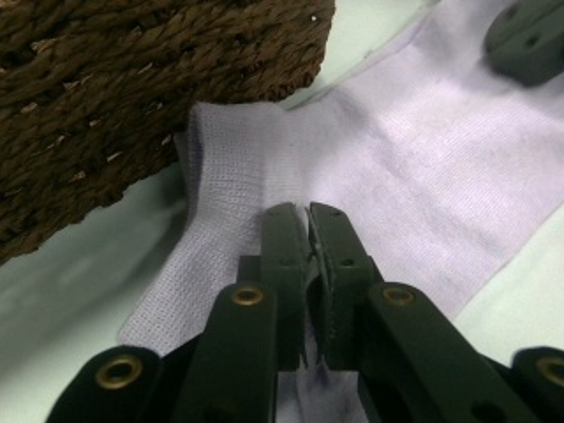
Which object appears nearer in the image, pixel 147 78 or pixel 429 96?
pixel 147 78

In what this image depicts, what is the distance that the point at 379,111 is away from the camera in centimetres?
11.6

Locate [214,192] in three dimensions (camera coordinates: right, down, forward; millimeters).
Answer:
(-15, -4, 85)

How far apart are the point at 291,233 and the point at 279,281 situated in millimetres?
13

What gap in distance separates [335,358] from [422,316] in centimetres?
1.9

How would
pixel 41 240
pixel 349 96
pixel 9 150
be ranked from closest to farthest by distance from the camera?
pixel 9 150, pixel 41 240, pixel 349 96

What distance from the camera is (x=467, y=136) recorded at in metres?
0.111

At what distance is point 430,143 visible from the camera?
10.8 cm

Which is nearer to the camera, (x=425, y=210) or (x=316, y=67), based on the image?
(x=425, y=210)

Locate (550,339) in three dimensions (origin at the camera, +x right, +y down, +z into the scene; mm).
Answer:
(75, 36, 109)

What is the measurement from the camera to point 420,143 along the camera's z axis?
10.8 centimetres

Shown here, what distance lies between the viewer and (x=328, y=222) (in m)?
0.085

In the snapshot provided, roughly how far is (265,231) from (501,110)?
86 millimetres

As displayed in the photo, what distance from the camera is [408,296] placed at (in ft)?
0.219

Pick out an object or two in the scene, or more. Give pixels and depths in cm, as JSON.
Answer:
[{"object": "sock", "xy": [422, 148], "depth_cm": 10.7}, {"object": "ribbed fabric", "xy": [282, 170], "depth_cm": 9.3}]

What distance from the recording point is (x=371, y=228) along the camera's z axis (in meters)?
0.100

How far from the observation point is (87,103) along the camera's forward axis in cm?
8.3

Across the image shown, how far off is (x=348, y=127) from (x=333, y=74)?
3.8cm
